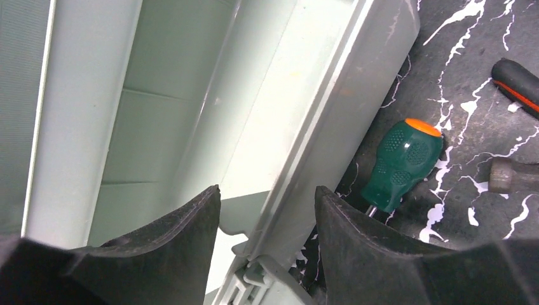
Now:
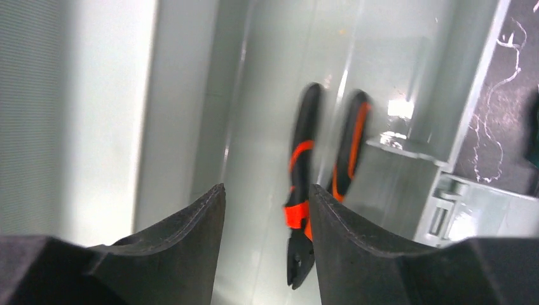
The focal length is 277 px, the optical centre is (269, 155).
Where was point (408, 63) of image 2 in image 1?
[313, 64]
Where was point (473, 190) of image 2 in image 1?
hidden
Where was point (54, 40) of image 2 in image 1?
out of view
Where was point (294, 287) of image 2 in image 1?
hidden
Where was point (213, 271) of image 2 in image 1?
on the gripper
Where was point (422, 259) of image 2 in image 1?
on the gripper
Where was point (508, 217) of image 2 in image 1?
hidden
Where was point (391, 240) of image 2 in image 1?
on the gripper
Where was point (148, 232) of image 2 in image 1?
on the gripper
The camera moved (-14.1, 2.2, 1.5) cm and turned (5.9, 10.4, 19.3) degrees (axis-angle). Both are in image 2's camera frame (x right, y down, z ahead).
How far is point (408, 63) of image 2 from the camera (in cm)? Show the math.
Same point in image 1: (313, 64)
Lens distortion: small
With the camera's turn undone = (313, 64) rotated by (-5.9, -10.4, -19.3) degrees = (236, 94)
Disparity in x = 236 − 408 = -172 px
Pixels from centre = 236 − 269 = -33 px
Depth = (focal length × move right − pixels from centre × move ahead) / disparity = (277 × (-14.1) − (-33) × 1.5) / (-172) = (-3905.7 − (-49.5)) / (-172) = -3856.2 / (-172) = 22.4 cm
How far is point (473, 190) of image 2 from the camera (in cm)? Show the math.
Same point in image 1: hidden, so can't triangulate
Depth by eye ≈ 21.5 cm
